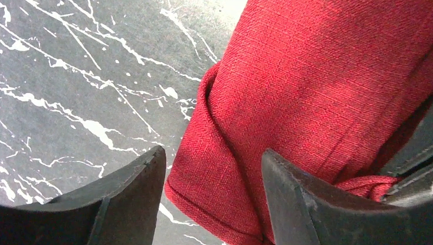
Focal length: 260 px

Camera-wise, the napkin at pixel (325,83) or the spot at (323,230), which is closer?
The spot at (323,230).

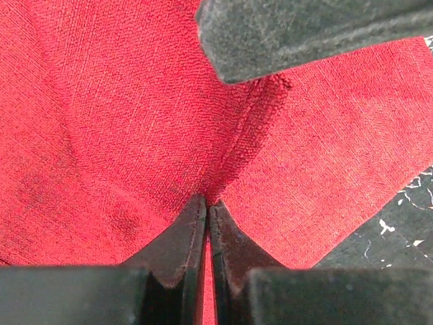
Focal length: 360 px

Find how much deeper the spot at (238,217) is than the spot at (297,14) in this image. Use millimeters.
147 mm.

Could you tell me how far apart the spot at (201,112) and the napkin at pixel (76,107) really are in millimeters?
52 mm.

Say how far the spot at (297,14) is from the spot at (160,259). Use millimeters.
58 mm.

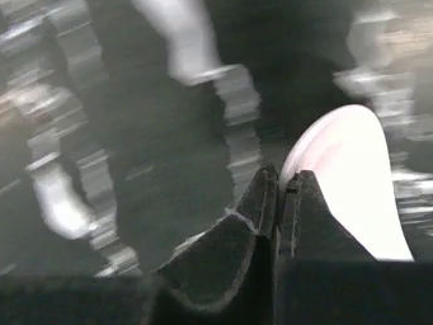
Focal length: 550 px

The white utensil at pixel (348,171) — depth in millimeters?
161 mm.

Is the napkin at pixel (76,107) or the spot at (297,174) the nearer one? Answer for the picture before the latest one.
The napkin at pixel (76,107).

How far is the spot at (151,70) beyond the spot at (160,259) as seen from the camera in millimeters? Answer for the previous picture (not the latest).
60 mm.

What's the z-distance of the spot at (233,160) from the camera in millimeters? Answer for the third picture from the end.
142 mm.

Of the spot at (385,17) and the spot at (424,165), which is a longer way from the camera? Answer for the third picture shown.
The spot at (424,165).

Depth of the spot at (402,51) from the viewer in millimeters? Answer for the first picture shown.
115 mm.

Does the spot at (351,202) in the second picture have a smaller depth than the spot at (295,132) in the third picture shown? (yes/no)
No.

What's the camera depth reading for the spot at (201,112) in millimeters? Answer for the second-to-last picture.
145 mm.

